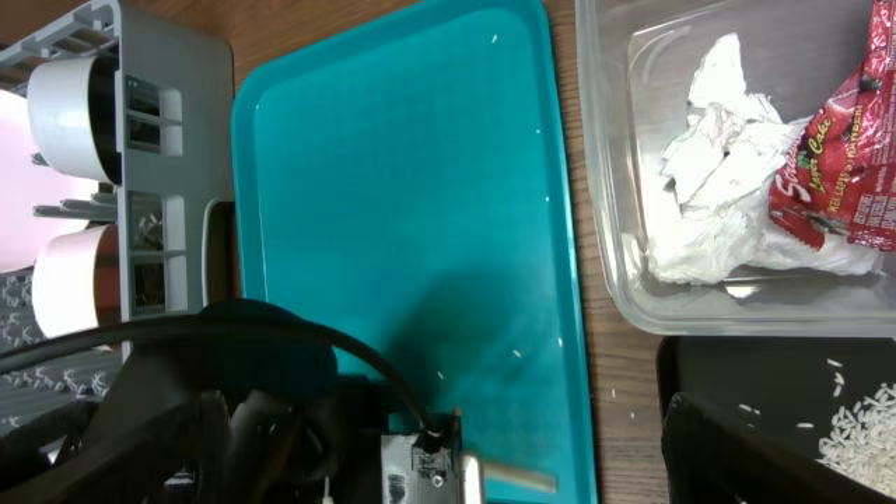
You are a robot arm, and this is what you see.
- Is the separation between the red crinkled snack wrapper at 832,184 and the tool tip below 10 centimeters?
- No.
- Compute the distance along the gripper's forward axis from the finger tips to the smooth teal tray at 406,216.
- Roughly 26.4 centimeters.
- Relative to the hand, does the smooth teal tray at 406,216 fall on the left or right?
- Confirmed: left.
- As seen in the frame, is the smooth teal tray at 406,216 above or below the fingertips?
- In the frame, the smooth teal tray at 406,216 is above the fingertips.
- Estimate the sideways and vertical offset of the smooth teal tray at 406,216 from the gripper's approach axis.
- Go 3.1 centimeters left and 5.3 centimeters down.
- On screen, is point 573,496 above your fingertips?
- No.
